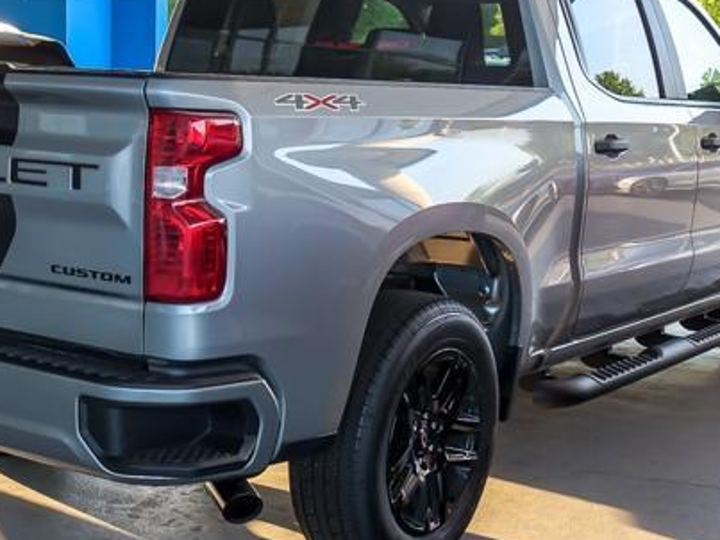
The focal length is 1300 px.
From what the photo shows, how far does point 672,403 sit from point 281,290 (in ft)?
11.5

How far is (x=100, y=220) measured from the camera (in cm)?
315

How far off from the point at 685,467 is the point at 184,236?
9.69 feet

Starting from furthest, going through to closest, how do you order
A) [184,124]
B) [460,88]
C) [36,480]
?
[36,480] → [460,88] → [184,124]

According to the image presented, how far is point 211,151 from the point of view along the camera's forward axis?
3.12 meters

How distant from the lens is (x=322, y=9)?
510 centimetres

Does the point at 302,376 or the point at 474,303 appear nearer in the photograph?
the point at 302,376

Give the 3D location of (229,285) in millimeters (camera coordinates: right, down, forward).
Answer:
(-319, 37, 3174)

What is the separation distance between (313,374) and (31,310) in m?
0.76

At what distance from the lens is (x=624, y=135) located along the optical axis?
4.94 m

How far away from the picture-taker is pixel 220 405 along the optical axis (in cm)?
320

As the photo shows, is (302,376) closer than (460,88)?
Yes

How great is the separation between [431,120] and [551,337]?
1.26 m

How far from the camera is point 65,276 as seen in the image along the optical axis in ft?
10.6

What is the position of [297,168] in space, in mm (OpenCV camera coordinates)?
(-160, -259, 3331)

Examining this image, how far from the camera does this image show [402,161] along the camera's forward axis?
3.73 metres

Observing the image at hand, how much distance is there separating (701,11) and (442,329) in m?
2.73

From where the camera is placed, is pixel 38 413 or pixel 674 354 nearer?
pixel 38 413

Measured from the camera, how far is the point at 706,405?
6305 millimetres

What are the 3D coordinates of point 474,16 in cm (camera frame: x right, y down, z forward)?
(42, -93, 482)

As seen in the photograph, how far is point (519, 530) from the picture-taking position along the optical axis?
179 inches

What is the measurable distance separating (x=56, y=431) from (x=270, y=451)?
55 centimetres

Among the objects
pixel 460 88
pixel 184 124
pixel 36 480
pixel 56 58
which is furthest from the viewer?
pixel 56 58
